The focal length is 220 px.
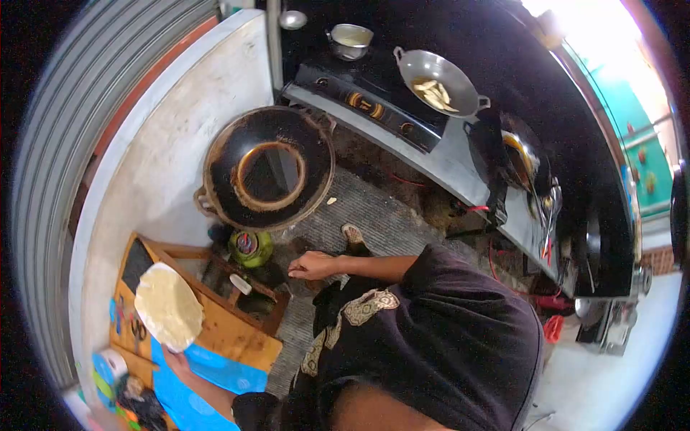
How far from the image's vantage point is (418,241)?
1.489m

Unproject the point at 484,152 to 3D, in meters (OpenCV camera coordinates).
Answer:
(0.725, -0.352, 1.011)

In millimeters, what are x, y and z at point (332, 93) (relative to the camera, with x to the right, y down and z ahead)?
(-79, -518, 828)

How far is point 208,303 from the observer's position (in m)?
0.460

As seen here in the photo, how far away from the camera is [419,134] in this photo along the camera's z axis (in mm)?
858

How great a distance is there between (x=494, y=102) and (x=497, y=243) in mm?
1177

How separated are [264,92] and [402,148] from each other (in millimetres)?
668

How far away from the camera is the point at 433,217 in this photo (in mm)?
1569

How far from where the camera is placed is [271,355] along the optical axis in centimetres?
48.3

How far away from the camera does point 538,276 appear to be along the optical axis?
1.543m

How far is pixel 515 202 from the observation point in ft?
3.299

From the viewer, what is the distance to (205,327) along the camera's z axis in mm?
448

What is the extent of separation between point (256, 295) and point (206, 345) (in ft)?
2.014

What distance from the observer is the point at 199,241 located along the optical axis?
2.936ft

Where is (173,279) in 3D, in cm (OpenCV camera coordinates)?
(-46.5, 16.4, 42.3)
